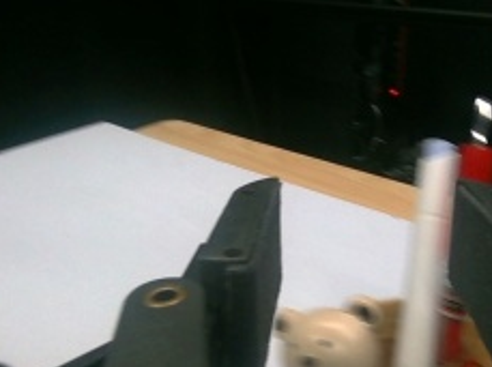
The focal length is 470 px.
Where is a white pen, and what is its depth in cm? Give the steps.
Pixel: (426, 292)
Edges: (407, 290), (444, 294)
Apparent size = √((444 - 407)² + (294 - 290)²) = 37 px
Physical size ≈ 1.2 cm
Depth = focal length · physical size / apparent size = 470 · 1.2 / 37 = 15.2 cm
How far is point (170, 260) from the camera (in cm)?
32.8
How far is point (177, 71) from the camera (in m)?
1.42
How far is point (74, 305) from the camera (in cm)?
28.3
